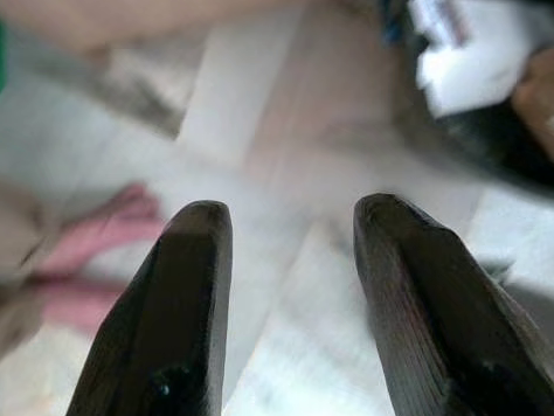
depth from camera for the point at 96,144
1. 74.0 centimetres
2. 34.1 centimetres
1. 74.0 centimetres
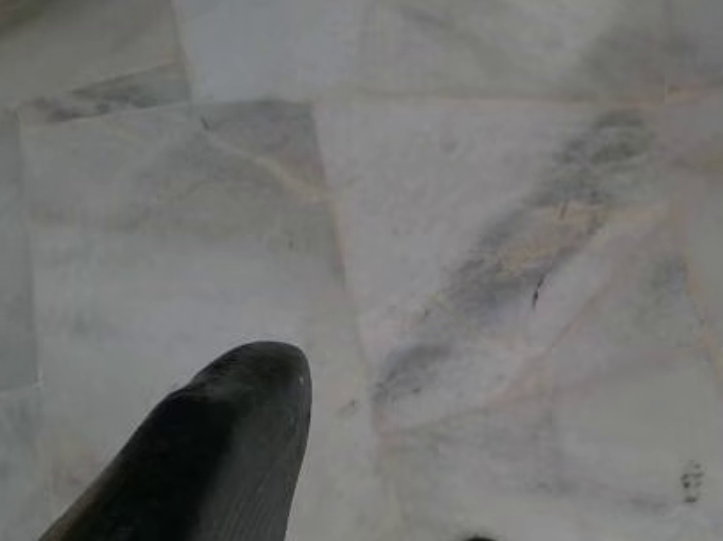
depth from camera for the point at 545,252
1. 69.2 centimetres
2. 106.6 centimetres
1. 69.2 centimetres
